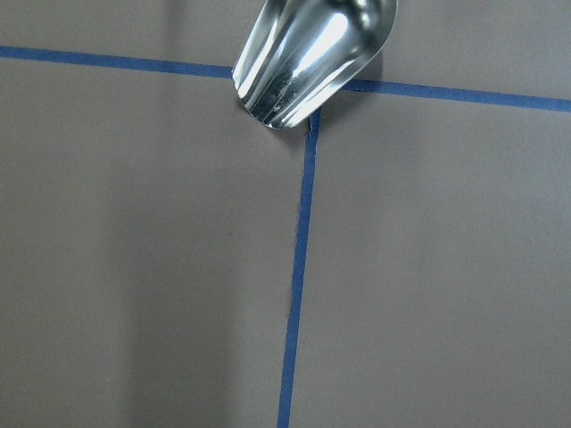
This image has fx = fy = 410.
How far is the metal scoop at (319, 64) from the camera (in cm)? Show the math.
Real span ≈ 10.8 cm
Edges: (235, 64), (367, 64)
Span in the image = 367 - 235 = 132 px
Distance = focal length * real span / span in the image = 410 * 10.8 / 132 = 33.5 cm
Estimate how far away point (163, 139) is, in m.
0.358
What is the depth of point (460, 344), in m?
0.358
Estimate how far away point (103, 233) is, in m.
0.360
